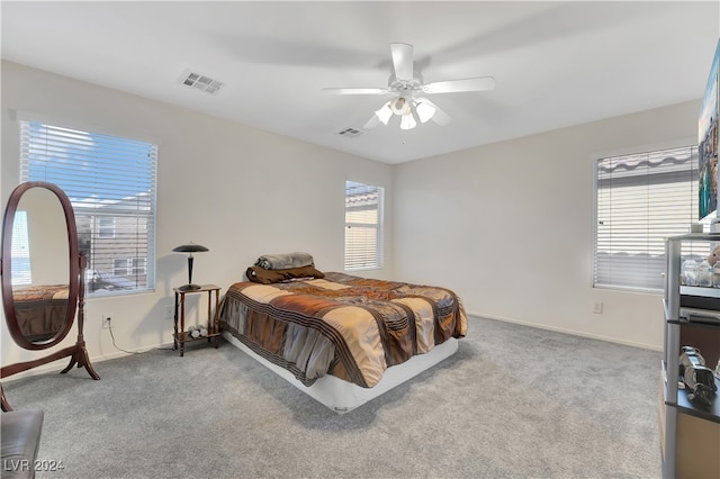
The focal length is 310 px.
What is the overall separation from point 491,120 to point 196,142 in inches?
132

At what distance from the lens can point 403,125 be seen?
2777 mm

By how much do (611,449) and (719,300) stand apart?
1.05 m

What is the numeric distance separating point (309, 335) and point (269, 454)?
0.74 metres

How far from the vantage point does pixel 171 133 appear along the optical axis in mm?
3225

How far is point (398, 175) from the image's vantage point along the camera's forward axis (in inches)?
224

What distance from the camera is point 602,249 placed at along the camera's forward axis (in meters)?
3.60

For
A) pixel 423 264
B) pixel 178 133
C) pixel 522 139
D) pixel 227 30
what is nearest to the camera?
pixel 227 30

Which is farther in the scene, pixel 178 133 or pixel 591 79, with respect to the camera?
pixel 178 133

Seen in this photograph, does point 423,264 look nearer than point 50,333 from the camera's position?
No

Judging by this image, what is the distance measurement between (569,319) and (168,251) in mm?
4664

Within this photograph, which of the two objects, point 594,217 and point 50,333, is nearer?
point 50,333

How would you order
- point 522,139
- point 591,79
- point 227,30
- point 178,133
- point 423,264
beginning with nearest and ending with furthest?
point 227,30 < point 591,79 < point 178,133 < point 522,139 < point 423,264

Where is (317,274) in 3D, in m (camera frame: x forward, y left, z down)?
(4.00, 0.55, 0.46)

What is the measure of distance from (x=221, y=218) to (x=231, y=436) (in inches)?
96.0

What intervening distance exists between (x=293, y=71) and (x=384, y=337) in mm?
2248

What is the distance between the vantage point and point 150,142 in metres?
3.09

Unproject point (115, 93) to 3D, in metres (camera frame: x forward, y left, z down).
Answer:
(2.91, 2.31, -1.37)

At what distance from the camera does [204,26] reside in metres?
2.02

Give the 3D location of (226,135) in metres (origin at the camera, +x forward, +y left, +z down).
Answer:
(3.62, 1.57, -1.22)

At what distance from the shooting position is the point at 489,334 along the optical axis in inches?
145

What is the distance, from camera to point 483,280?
15.0 feet

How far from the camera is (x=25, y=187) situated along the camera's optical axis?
221cm
